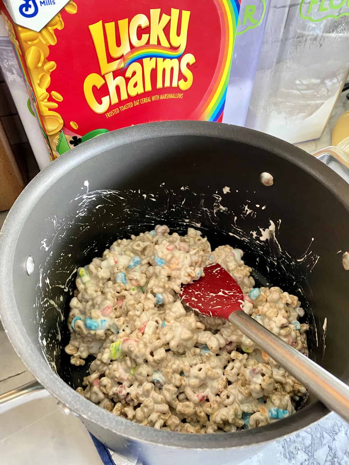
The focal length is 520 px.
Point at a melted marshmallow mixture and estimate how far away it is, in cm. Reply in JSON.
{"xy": [179, 338], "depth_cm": 39.2}
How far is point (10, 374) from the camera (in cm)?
43.6
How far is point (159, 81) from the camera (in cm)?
40.8
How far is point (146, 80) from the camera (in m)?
0.40
